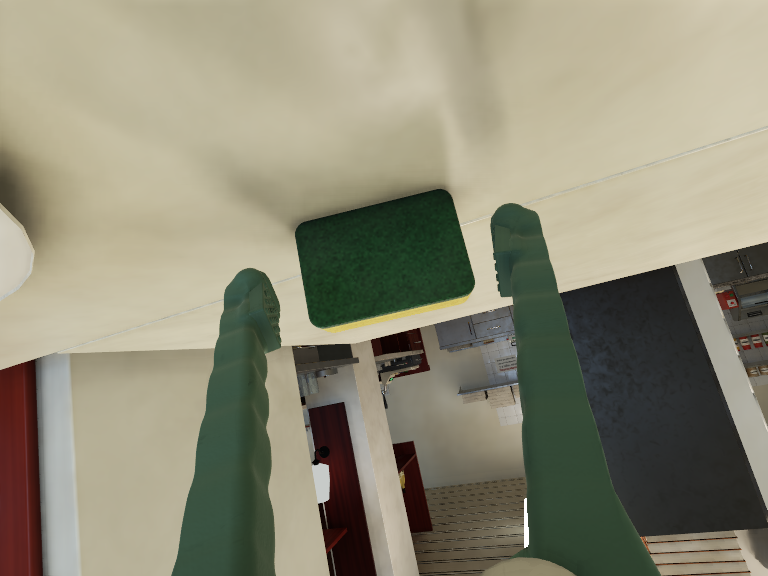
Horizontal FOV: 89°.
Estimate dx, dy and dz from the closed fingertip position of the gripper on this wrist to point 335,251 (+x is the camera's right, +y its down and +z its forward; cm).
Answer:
(-2.6, -0.9, 5.2)

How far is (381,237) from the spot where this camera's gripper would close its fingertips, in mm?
53

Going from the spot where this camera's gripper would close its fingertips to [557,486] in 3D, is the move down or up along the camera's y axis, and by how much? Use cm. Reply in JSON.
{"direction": "down", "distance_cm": 4.1}

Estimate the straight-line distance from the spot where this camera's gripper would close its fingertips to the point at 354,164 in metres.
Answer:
0.05

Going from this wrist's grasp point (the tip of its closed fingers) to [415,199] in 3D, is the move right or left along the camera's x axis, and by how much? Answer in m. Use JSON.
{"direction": "right", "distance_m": 0.020}

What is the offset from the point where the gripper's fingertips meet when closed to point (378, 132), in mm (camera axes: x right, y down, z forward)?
(-1, -52, -13)

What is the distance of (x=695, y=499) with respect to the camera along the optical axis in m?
1.56

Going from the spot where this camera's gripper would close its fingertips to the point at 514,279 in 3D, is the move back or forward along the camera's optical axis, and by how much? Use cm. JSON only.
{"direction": "back", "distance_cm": 5.7}

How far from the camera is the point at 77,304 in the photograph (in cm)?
29.0

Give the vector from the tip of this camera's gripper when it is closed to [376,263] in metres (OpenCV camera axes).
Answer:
(-0.003, -0.002, 0.047)

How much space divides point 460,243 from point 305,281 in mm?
90

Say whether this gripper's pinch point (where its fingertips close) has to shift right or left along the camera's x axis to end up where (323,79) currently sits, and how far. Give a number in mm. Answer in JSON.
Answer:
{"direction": "left", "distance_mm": 18}

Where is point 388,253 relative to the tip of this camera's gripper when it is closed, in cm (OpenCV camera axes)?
(0.4, -0.8, 4.8)

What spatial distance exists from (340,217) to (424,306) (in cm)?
7.1

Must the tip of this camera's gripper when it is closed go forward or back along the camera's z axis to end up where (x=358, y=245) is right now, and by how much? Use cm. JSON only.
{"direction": "forward", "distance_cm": 5.1}

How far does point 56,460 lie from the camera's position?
0.50 metres

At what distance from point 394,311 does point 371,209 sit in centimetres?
6.1

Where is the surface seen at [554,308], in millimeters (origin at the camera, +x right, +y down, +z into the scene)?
(42, 5, 97)

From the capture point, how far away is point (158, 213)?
18.6cm

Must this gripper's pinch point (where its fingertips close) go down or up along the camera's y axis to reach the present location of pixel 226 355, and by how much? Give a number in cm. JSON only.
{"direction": "down", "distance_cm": 3.2}
